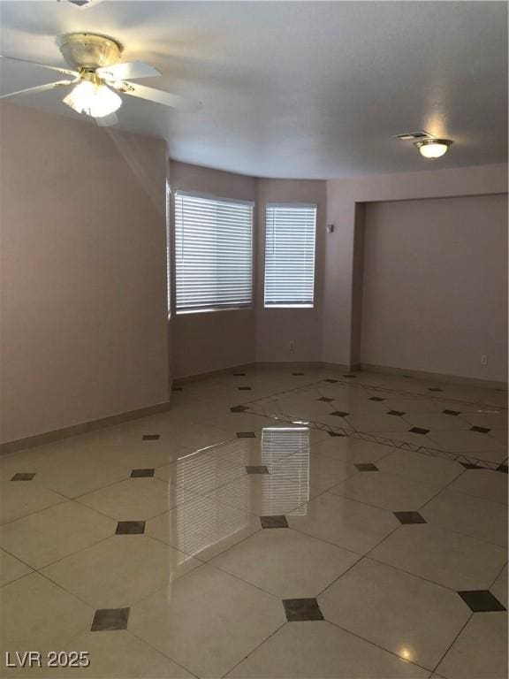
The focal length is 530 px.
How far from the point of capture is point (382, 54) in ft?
9.79

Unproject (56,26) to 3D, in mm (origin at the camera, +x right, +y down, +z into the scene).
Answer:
(-983, -1559, 2652)

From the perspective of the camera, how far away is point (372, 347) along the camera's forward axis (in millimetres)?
7793

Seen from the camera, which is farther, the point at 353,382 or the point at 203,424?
the point at 353,382

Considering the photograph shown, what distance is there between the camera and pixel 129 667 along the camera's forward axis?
81.4 inches

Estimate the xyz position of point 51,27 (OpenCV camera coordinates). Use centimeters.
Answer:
(-102, -156, 268)

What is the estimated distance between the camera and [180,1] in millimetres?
2416

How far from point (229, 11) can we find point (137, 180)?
2.74 m

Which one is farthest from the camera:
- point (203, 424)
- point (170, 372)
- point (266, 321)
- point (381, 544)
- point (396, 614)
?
point (266, 321)

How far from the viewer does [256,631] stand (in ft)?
7.46

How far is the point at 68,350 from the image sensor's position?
464cm

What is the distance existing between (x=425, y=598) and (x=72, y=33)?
3.30 meters

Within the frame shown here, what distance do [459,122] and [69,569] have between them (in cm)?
425

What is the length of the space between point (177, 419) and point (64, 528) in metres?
2.23

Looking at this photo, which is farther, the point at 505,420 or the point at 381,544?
the point at 505,420

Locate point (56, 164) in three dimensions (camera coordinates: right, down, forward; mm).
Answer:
(-1628, -1439, 4395)

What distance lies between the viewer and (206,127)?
15.2 feet

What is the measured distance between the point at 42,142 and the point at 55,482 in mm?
2650

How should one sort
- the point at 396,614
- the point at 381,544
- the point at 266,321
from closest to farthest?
the point at 396,614 < the point at 381,544 < the point at 266,321

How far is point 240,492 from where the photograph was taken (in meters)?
3.68

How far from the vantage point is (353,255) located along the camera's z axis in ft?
24.5

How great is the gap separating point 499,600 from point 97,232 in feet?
13.3

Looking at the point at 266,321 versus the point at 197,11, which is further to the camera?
the point at 266,321
